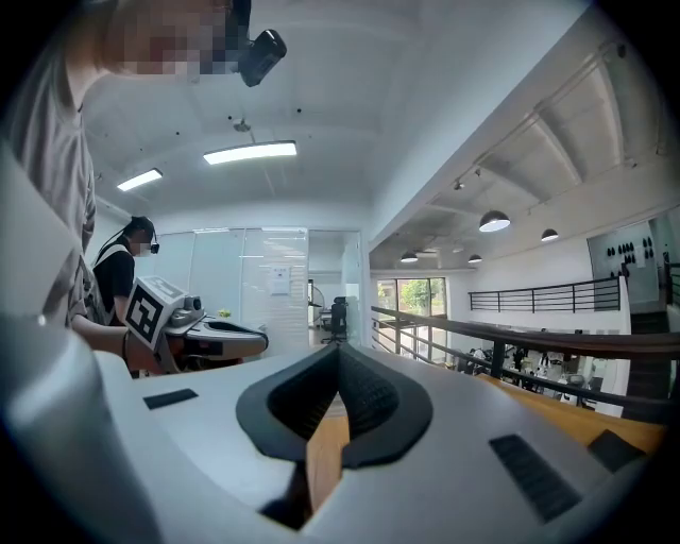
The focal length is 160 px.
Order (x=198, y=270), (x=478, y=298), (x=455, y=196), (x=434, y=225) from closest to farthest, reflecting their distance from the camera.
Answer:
1. (x=198, y=270)
2. (x=455, y=196)
3. (x=434, y=225)
4. (x=478, y=298)

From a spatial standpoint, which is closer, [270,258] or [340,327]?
[270,258]

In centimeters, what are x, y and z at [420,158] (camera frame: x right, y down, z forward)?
(71.1, -100.3, 119.7)

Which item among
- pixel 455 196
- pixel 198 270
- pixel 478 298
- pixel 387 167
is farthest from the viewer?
pixel 478 298

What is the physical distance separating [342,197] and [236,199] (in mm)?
1993

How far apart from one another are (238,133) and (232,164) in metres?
0.73

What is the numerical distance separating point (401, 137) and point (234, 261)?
297.6 centimetres

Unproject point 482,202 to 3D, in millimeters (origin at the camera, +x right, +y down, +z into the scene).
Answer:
(3790, -1806, 3291)

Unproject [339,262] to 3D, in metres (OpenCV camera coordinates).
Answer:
(-0.064, -0.217, 5.146)

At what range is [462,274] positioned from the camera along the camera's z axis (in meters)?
6.13

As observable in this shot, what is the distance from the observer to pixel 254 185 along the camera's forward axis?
8.567 ft

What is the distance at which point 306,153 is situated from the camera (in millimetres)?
2326

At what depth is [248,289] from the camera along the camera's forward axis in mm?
2377

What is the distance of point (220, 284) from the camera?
2.33 m

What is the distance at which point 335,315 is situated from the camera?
11.264 feet

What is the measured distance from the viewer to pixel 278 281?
8.054 feet

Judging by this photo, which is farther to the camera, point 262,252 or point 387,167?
point 262,252

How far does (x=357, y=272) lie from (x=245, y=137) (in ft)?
9.26

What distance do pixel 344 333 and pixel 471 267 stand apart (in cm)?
593.7

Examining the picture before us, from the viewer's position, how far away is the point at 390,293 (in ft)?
19.34

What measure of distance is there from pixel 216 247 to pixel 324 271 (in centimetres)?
319.0

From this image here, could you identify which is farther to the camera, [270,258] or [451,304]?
[451,304]

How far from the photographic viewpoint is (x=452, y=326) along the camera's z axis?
1041 mm
